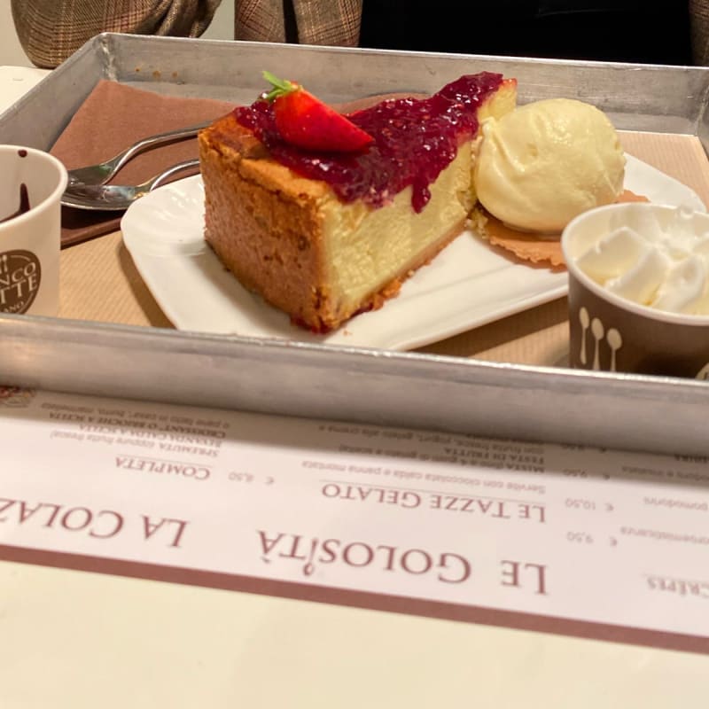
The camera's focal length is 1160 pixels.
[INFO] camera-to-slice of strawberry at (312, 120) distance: 39.1 centimeters
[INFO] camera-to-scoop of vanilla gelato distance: 43.4 centimeters
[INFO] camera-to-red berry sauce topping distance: 41.9 centimeters
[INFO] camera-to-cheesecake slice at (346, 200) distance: 38.9 centimeters
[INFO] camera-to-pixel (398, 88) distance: 54.8 centimeters
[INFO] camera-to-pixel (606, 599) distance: 31.2 centimeters
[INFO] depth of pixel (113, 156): 50.4 centimeters
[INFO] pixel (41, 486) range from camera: 33.6 centimeters
